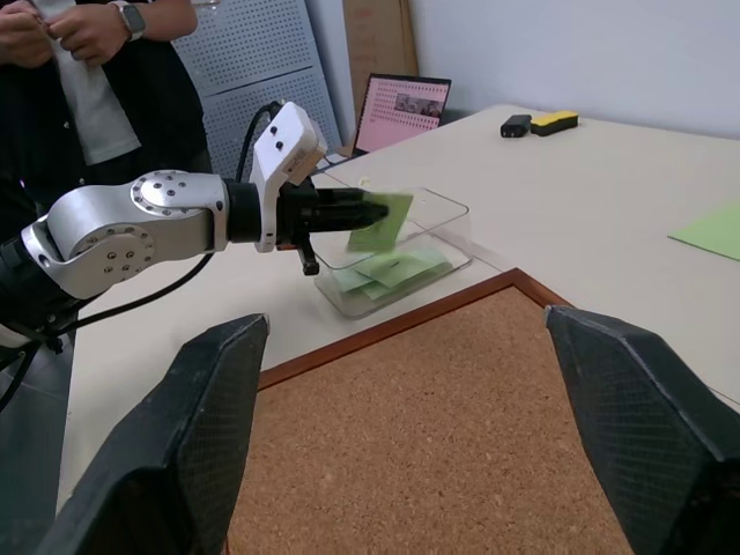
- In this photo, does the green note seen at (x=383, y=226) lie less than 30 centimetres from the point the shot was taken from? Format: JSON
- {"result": false}
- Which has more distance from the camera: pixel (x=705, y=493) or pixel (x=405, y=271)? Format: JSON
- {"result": "pixel (x=405, y=271)"}
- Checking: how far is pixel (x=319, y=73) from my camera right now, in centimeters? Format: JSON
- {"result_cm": 127.4}
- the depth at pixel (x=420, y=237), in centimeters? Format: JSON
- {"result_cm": 42.4}
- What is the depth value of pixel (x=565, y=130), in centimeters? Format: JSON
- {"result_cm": 70.4}
